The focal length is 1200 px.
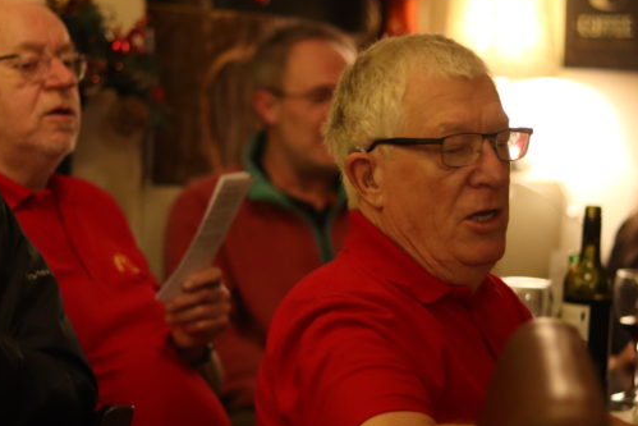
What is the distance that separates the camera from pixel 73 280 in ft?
7.94

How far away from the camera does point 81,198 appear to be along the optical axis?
2.57 m

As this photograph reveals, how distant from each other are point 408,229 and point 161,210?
2.69 metres

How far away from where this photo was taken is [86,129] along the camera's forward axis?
351 centimetres

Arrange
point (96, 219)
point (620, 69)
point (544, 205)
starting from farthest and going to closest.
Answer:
point (620, 69) > point (96, 219) > point (544, 205)

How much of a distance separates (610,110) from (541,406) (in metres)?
4.11

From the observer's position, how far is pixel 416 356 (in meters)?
1.36

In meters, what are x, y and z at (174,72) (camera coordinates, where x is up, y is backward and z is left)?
(0.48, -4.11, 0.49)

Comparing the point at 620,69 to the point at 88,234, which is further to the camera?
the point at 620,69

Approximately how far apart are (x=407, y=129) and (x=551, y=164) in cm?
346

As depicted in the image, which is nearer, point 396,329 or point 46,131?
point 396,329

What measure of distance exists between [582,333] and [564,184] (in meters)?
2.72

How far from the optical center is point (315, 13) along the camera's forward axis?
5.13 m

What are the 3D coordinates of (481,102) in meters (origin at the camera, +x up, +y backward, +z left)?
(0.13, -1.46, -0.20)

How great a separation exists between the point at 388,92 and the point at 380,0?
12.5ft

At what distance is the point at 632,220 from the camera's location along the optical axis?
3081 mm

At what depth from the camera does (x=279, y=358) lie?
55.1 inches

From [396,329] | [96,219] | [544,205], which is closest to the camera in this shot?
[396,329]

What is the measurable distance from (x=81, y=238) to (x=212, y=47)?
186 cm

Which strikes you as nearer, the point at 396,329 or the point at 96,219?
the point at 396,329

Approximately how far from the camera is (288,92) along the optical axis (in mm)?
3273

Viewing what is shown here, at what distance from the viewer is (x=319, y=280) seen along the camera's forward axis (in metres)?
1.43

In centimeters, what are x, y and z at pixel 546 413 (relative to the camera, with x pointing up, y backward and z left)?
(-12, -73, -14)
